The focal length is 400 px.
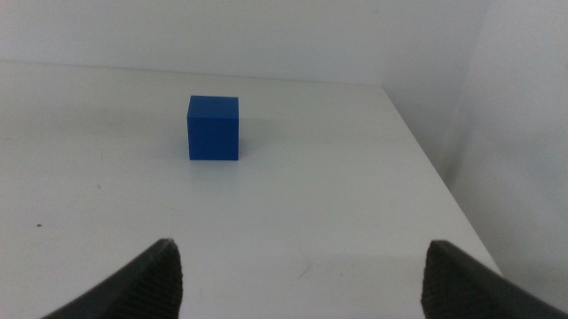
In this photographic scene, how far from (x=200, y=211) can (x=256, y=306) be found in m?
0.112

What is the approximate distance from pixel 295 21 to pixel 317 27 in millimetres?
35

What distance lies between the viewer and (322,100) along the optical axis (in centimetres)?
60.4

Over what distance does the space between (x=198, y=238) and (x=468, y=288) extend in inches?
10.21

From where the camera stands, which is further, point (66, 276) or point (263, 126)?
point (263, 126)

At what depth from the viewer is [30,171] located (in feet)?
1.264

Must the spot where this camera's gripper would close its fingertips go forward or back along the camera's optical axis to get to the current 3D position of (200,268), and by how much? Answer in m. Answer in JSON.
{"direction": "forward", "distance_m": 0.180}

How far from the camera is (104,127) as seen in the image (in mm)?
474

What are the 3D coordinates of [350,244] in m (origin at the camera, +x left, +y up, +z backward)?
(-0.060, -0.069, -0.337)

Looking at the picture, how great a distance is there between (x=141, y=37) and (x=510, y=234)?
0.591 metres

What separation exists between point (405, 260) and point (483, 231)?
1.096ft

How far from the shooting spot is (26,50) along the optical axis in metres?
0.613

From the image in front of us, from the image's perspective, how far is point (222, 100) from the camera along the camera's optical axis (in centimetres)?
45.1

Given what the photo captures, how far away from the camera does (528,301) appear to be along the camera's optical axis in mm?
82

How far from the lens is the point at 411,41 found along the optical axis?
62.8 centimetres

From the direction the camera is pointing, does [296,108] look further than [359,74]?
No

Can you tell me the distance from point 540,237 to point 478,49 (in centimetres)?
30.5

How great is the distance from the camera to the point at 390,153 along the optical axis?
18.82 inches

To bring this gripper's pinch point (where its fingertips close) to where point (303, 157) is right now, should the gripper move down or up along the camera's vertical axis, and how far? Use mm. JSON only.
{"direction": "up", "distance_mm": 37}

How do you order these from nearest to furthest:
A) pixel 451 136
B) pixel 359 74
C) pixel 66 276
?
1. pixel 66 276
2. pixel 359 74
3. pixel 451 136

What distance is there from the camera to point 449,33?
0.625 meters

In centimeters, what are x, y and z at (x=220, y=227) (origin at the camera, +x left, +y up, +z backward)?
(4.9, -5.6, -34.0)

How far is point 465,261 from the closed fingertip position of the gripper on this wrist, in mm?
44

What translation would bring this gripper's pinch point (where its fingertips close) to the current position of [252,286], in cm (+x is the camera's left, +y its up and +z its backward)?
(2.6, -5.8, -16.9)

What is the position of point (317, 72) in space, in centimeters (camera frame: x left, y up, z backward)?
(-6.4, 14.5, -64.9)

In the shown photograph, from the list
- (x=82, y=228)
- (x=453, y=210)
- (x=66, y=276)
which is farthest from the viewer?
(x=453, y=210)

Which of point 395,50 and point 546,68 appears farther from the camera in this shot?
point 395,50
